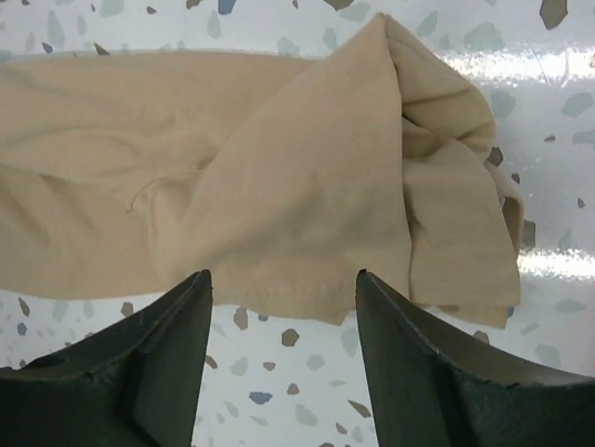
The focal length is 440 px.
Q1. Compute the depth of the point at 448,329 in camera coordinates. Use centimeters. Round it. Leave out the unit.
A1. 9

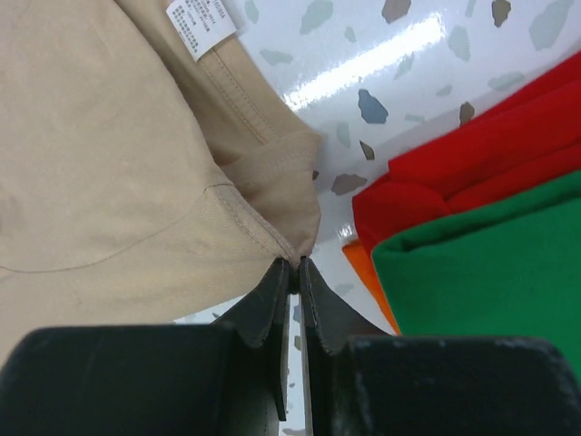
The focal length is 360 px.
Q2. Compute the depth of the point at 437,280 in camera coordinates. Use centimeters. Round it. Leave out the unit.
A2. 13

